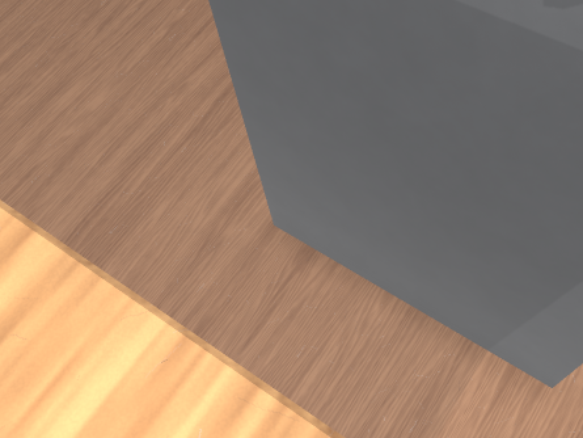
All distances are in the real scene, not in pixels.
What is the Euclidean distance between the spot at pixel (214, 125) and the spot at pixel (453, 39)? 80.3 centimetres
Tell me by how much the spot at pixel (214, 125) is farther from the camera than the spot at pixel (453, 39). 74.9 centimetres
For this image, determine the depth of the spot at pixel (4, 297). 15.9 centimetres
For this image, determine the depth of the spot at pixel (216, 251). 110.5 centimetres
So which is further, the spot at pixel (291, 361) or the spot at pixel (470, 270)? the spot at pixel (291, 361)
